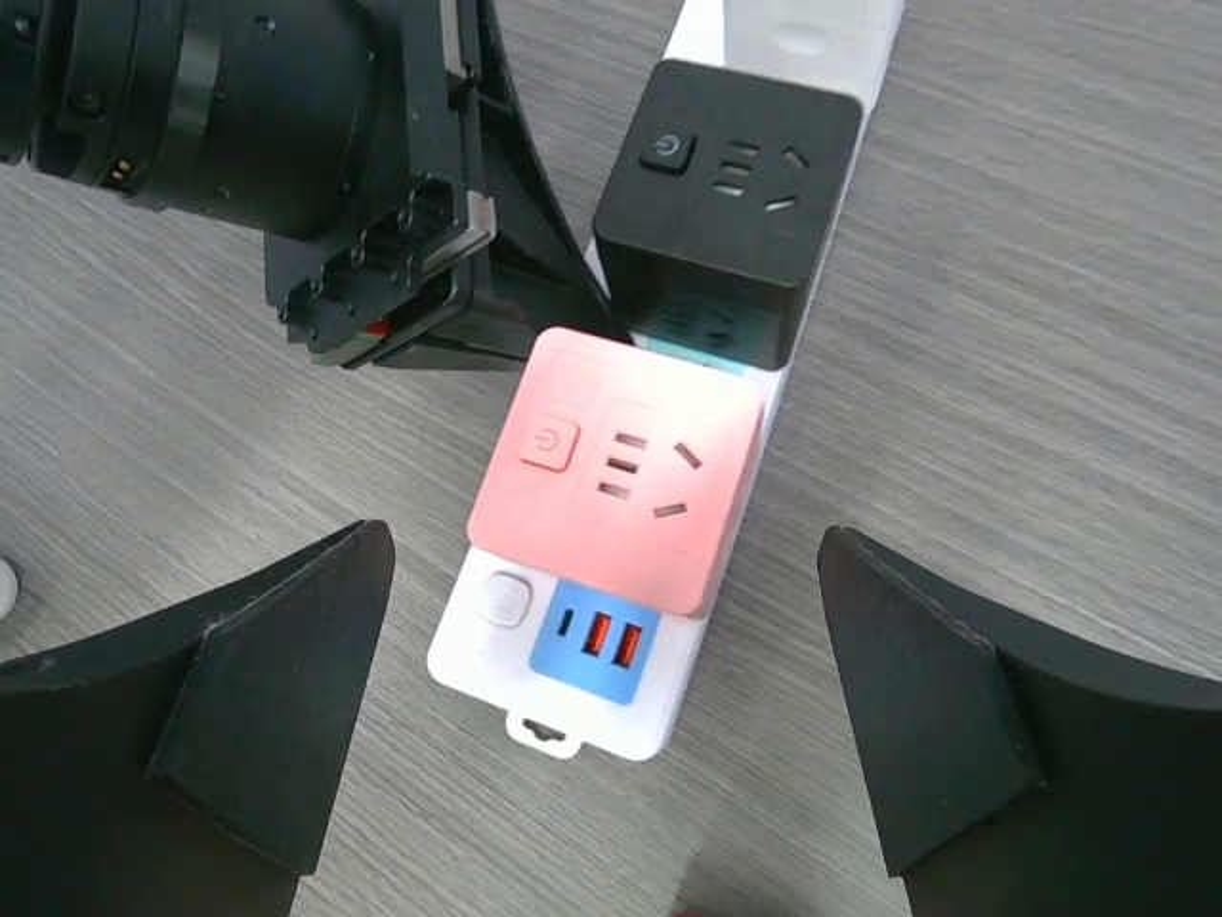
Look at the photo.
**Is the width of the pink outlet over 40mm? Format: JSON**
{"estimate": true}

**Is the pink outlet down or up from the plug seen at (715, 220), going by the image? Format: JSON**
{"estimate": "down"}

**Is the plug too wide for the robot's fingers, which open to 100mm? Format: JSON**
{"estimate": false}

